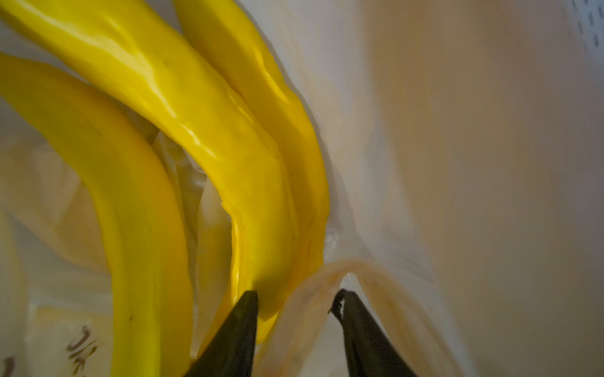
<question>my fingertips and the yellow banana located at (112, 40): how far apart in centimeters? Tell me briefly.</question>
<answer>approx 11.9 centimetres</answer>
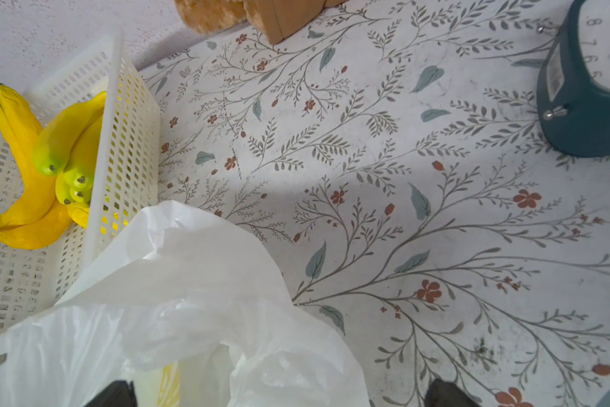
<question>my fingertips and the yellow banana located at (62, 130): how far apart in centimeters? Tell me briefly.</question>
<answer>approx 39.6 centimetres</answer>
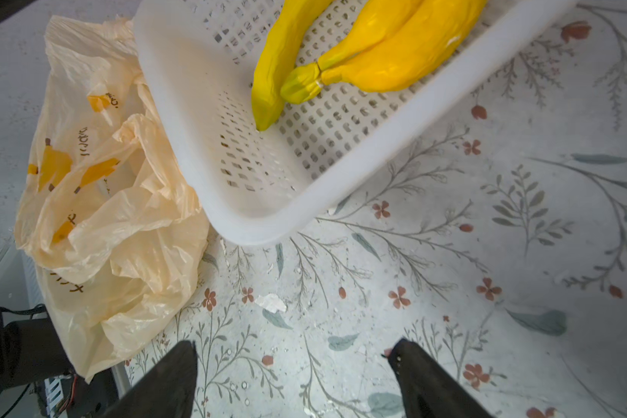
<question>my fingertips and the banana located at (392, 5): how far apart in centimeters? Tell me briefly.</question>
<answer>approx 21.0 centimetres</answer>
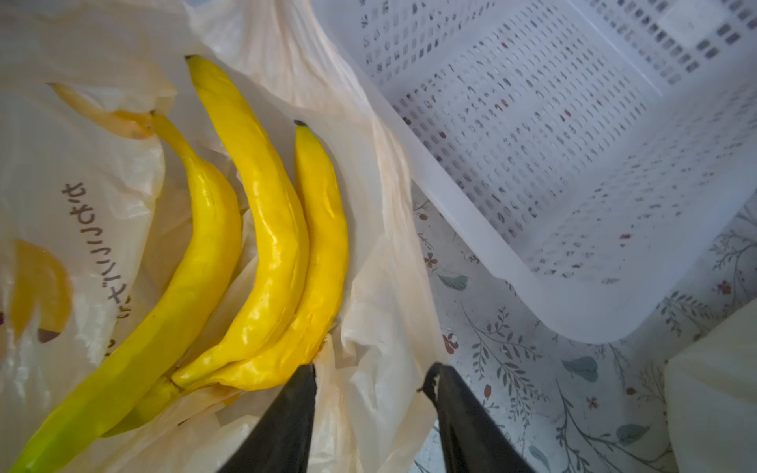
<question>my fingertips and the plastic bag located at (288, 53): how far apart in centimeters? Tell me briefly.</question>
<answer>approx 12.4 centimetres</answer>
